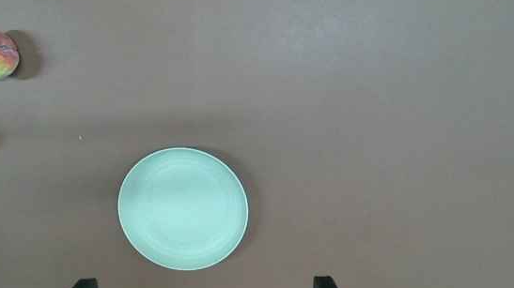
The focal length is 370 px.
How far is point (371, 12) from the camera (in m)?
0.56
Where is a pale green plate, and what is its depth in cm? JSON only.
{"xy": [183, 201], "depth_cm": 63.4}
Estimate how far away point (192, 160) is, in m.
0.61
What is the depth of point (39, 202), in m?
0.66
